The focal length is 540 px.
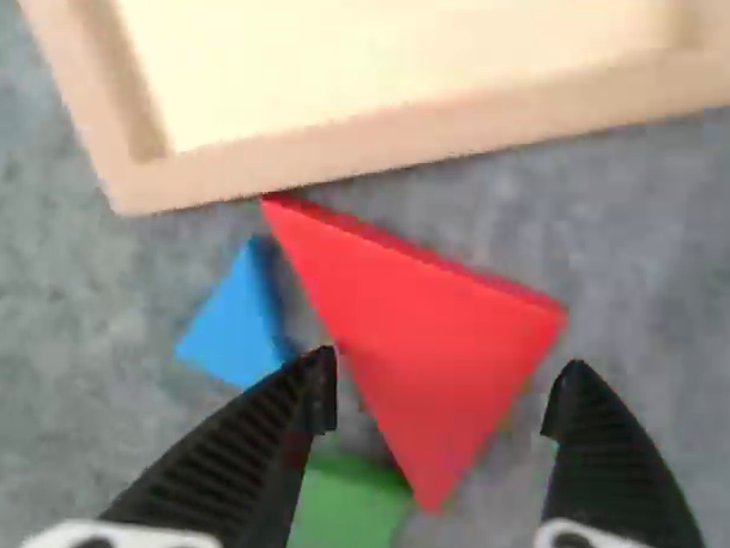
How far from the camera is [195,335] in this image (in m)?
0.126

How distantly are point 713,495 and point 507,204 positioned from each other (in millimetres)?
108

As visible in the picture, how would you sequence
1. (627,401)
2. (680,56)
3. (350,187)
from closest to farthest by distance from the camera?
1. (680,56)
2. (350,187)
3. (627,401)

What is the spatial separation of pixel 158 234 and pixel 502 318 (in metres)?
0.080

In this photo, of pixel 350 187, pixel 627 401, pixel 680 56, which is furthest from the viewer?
pixel 627 401

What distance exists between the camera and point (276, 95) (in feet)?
0.359

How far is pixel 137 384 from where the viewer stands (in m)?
0.144

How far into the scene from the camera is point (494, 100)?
103 mm

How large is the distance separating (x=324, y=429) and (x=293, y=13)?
0.278 feet

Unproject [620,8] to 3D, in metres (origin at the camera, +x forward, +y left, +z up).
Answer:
(0.101, -0.048, 0.049)

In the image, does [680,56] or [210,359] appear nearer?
[680,56]

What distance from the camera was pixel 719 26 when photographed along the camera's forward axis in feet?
0.313

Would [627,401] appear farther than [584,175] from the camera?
Yes

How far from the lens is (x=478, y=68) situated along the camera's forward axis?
0.348ft

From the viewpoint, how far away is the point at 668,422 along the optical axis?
14.1 cm

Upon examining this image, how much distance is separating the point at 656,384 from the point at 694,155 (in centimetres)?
5.8

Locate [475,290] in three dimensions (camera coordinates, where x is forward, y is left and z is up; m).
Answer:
(0.116, -0.024, -0.004)

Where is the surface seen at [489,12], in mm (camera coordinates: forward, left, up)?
(102, -23, 49)

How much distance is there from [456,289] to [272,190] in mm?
44

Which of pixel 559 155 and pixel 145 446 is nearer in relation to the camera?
pixel 559 155

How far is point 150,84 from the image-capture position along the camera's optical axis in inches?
4.30

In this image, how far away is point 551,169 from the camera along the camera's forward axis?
0.115 m

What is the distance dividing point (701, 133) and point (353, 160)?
72 mm
